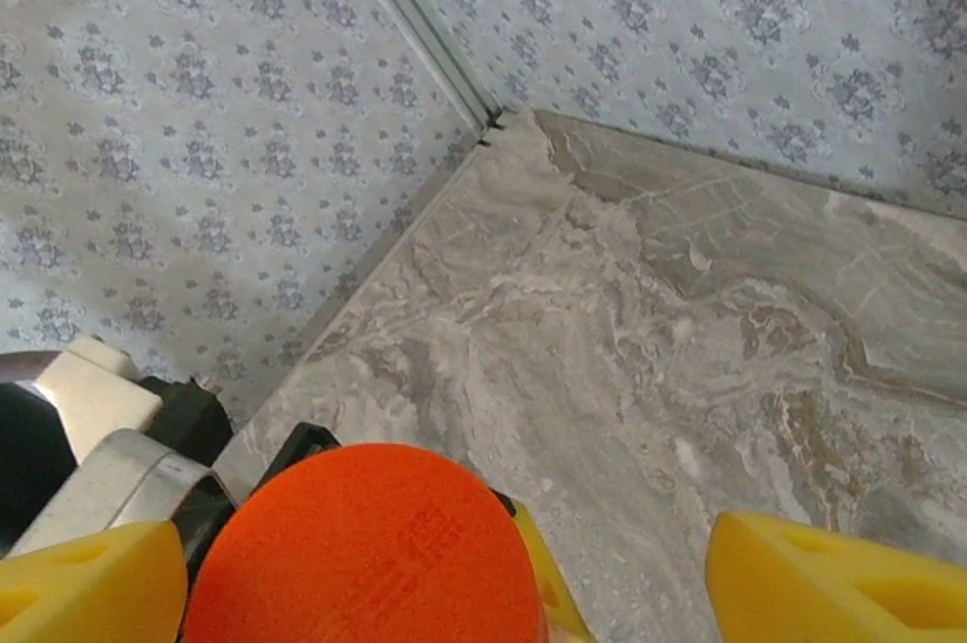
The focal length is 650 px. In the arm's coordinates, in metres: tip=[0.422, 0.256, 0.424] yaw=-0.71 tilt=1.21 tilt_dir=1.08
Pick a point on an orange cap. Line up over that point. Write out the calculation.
Orange cap: pixel (372, 574)
Going straight down, the gripper lands at: (445, 547)
Offset right in the image ≈ -0.007 m
Offset up in the image ≈ -0.004 m
Image right, in the arm's axes = (cos(yaw), sin(yaw)) = (cos(-0.71), sin(-0.71)) = (0.758, -0.652)
Image up, in the arm's axes = (-sin(yaw), cos(yaw)) = (0.652, 0.758)
Move = offset right × image right + offset up × image up = -0.007 × (0.758, -0.652) + (-0.004) × (0.652, 0.758) = (-0.008, 0.002) m
New position = tip + move = (0.422, 0.256) + (-0.008, 0.002) = (0.414, 0.258) m
Length of the move = √((-0.008)² + 0.002²) = 0.008 m
Already lined up (within 0.02 m)? 0.008 < 0.02, so yes
